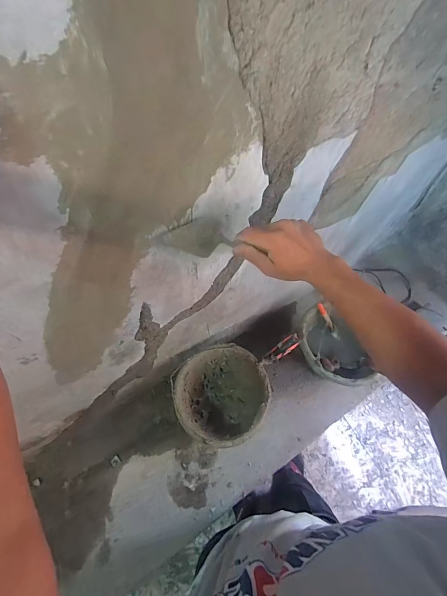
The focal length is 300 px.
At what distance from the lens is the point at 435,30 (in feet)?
1.471

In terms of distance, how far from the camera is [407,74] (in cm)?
49.5

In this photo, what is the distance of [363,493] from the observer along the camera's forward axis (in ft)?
4.370

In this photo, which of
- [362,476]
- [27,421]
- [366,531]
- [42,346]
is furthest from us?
[362,476]

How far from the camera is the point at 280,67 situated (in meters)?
0.345

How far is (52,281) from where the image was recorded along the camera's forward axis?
40.5 centimetres

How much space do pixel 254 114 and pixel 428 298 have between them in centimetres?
109.1

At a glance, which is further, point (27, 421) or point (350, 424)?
point (350, 424)

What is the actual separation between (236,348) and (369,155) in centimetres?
56.7

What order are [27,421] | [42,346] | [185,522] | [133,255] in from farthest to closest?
1. [185,522]
2. [27,421]
3. [42,346]
4. [133,255]

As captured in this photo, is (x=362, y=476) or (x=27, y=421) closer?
(x=27, y=421)

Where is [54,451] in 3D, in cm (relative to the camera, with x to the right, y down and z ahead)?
(-47.4, 43.1, 83.3)

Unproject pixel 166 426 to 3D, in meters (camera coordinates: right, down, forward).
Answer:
(-0.174, 0.391, 0.905)

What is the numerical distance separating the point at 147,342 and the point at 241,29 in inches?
23.32

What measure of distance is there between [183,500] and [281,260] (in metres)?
0.748

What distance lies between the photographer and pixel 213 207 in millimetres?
463

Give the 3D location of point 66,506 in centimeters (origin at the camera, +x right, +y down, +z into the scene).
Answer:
(-42.0, 55.8, 79.4)

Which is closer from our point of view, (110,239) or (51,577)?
(51,577)

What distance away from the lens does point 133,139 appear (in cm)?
31.6

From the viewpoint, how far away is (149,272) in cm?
50.2

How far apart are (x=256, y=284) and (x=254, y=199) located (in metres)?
0.322

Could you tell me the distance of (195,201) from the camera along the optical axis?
17.06 inches

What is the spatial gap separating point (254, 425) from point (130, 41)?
2.518 feet
